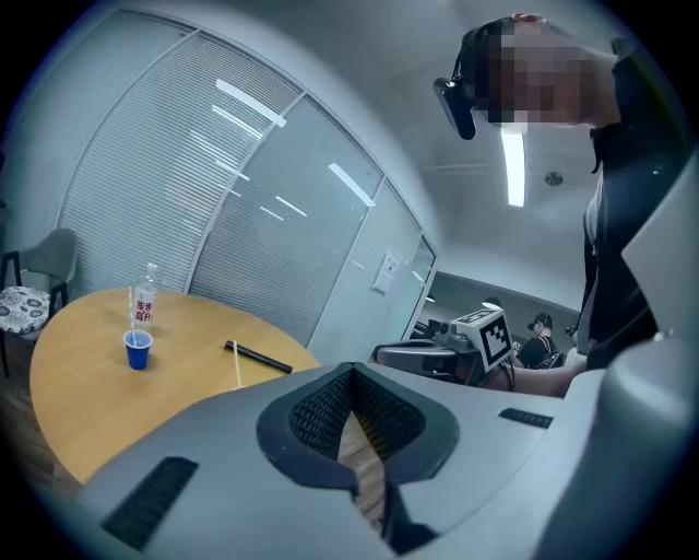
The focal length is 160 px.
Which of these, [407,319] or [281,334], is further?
[407,319]

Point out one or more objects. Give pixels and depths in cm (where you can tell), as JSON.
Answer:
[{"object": "clear plastic bottle", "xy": [142, 302]}, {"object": "black stick", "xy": [259, 357], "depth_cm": 52.6}, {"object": "blue cup", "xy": [138, 350]}, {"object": "straw", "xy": [237, 368]}]

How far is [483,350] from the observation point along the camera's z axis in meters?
0.17

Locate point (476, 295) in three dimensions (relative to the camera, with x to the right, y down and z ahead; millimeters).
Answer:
(3310, 398, 3698)

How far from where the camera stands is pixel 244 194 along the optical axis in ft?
2.87

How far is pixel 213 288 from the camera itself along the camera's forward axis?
0.89 meters

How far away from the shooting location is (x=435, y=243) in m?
2.68

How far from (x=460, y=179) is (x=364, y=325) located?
268.3 centimetres

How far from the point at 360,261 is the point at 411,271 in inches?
42.96

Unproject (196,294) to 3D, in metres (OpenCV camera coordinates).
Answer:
(-0.981, 0.090, 0.824)

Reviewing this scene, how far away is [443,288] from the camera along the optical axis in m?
4.31

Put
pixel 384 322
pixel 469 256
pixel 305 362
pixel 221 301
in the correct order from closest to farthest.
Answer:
pixel 305 362 < pixel 221 301 < pixel 384 322 < pixel 469 256

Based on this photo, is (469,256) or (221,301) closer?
(221,301)

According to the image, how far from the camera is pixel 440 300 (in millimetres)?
4327

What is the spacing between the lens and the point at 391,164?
1.62 metres

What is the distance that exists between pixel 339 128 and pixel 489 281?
2988mm

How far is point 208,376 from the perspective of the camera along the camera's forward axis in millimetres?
337

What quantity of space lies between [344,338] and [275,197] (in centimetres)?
153.3
